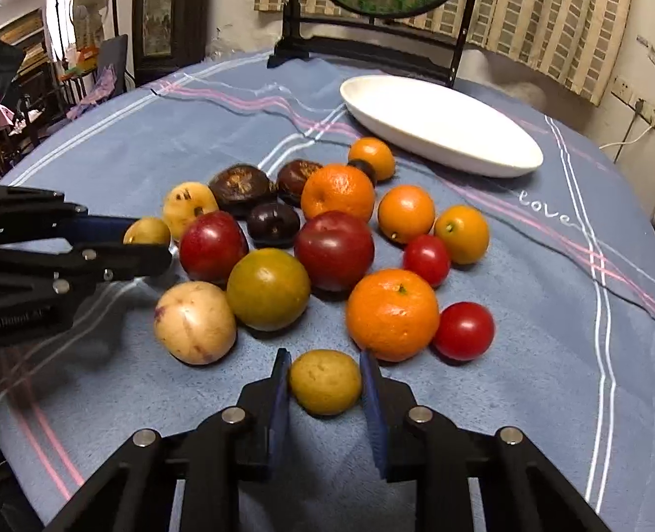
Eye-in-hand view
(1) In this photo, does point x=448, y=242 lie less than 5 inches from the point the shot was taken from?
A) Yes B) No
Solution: B
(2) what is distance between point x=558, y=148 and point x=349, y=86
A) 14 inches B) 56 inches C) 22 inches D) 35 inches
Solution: A
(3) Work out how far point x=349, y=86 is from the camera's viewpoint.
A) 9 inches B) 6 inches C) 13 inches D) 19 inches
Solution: C
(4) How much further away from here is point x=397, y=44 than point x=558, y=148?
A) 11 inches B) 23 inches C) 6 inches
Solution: B
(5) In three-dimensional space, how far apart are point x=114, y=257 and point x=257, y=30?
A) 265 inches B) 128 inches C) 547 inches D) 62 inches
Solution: D
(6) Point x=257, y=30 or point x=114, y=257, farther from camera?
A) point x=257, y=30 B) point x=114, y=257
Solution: A
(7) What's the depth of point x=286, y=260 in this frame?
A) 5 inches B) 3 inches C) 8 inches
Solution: A
